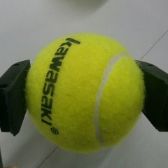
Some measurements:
Tell me how far into the scene the yellow tennis ball seen at (85,91) sits, measured from the camera.
(A) 104 millimetres (B) 43 millimetres (C) 66 millimetres
(C) 66 millimetres
How far into the scene is the spot at (121,103), counting from the camera?
(A) 35 millimetres (B) 71 millimetres
(B) 71 millimetres
From the camera's viewpoint, is the spot at (130,81) closer in than the spot at (62,157)?
(A) No (B) Yes
(B) Yes
Is the spot at (48,69) nearer than 150 millimetres to the camera or not?
(A) No (B) Yes
(B) Yes
Would you say the spot at (23,134) or the spot at (112,52) is farther from the camera?
(A) the spot at (112,52) (B) the spot at (23,134)
(B) the spot at (23,134)
How far is the spot at (154,99) from where the picture was taken?
(A) 89 millimetres (B) 64 millimetres
(A) 89 millimetres
Determine the distance from the spot at (154,99) to the yellow tennis ball seen at (85,91).
(A) 26 millimetres (B) 46 millimetres
(B) 46 millimetres
